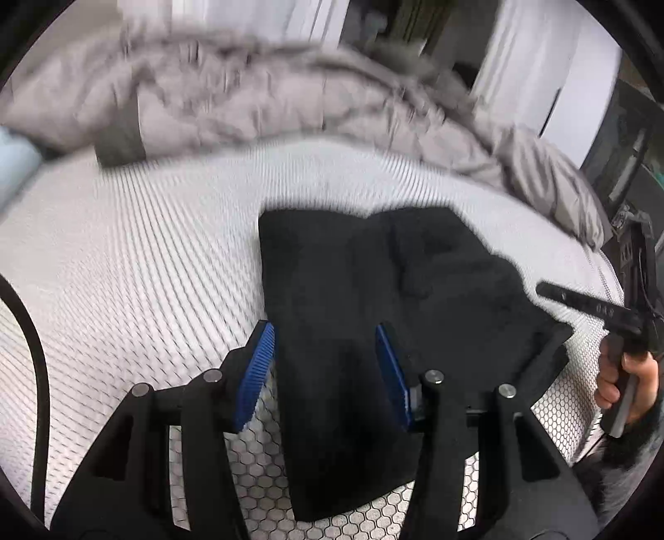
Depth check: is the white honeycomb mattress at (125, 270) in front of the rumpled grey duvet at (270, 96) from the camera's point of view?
yes
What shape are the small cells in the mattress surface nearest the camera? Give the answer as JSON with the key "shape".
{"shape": "hexagon"}
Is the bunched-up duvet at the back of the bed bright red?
No, it's grey
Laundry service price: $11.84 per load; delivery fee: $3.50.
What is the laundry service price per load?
The laundry service price is $11.84 per load.
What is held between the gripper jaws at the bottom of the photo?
Nothing, they're open
